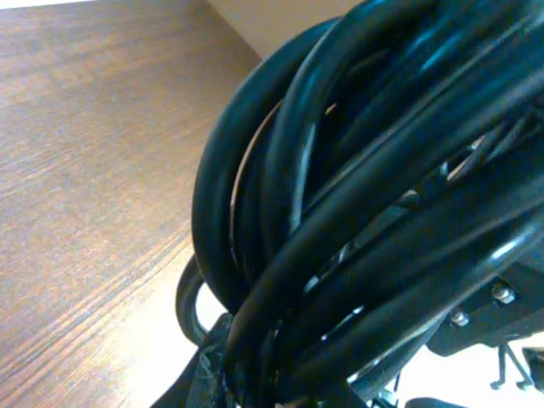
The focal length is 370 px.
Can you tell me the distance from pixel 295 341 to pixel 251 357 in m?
0.011

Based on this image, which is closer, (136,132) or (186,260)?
(186,260)

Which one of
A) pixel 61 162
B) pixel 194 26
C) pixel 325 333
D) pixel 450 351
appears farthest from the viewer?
pixel 194 26

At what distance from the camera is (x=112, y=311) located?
39.7 centimetres

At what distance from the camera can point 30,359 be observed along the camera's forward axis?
33.5 centimetres

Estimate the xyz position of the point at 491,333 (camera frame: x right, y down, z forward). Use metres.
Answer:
(0.087, 0.051, 0.144)

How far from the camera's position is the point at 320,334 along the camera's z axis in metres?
0.074

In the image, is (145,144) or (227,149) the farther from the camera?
(145,144)

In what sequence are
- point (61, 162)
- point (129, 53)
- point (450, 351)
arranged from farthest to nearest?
point (129, 53) → point (61, 162) → point (450, 351)

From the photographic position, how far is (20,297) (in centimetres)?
35.6

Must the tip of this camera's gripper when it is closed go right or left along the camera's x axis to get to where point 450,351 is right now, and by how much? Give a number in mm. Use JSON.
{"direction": "right", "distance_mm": 78}

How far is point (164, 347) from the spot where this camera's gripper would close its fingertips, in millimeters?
359

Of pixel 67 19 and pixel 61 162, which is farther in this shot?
pixel 67 19

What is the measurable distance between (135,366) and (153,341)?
0.032m

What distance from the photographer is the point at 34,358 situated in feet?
1.108

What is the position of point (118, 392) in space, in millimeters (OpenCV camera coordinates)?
(-153, 188, 362)

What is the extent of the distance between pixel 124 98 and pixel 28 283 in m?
0.310

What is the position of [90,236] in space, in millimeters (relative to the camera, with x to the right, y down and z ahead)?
(-211, 37, 424)

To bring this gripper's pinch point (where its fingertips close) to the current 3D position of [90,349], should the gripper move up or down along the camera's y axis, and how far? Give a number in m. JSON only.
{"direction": "down", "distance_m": 0.112}

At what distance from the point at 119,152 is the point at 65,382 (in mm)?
288

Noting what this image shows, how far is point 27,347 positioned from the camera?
0.339 m

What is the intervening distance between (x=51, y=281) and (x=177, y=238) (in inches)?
6.11

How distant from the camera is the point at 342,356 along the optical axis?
70mm

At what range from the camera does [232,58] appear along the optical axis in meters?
0.788

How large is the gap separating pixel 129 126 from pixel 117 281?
0.777ft

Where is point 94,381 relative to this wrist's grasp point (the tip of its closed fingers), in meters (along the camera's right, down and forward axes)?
(-0.172, 0.139, 0.260)

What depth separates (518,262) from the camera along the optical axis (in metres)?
0.129
